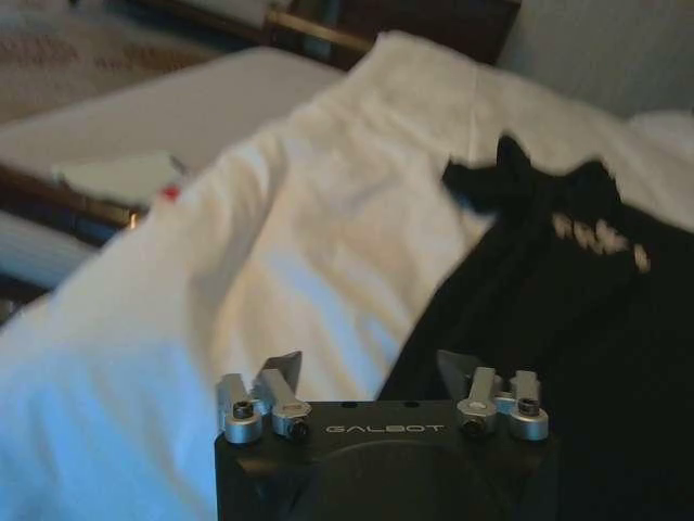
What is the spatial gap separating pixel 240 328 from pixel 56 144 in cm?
62.7

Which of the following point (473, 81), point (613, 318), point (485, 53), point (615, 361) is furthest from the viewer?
point (485, 53)

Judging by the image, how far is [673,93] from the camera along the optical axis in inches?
126.33

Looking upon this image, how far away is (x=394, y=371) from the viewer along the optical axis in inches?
11.84

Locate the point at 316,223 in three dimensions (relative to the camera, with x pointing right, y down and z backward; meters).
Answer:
(-0.034, -0.043, -0.432)

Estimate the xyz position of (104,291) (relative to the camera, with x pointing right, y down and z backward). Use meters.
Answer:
(-0.169, 0.018, -0.294)

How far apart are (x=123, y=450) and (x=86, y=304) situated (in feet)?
0.331

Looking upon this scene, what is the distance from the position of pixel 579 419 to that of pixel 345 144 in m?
0.424

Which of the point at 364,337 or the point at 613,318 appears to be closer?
the point at 364,337

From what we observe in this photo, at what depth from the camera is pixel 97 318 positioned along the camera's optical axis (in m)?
0.276

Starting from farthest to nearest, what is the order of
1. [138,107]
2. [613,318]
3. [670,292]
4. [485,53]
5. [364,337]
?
[485,53], [138,107], [670,292], [613,318], [364,337]

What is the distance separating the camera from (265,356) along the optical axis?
0.299 meters

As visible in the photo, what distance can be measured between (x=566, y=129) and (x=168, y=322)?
106.8cm

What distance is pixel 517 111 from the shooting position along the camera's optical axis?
3.462ft

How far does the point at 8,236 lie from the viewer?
389 mm

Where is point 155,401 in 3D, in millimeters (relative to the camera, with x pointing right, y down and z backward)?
(-118, 82, -259)

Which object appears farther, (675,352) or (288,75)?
(288,75)

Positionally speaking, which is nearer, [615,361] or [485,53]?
[615,361]

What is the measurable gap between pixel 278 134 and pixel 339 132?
0.335ft

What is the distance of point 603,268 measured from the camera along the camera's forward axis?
1.503ft

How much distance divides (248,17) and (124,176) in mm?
2715

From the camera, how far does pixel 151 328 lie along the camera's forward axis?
28.2cm

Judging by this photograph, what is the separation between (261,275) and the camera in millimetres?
361
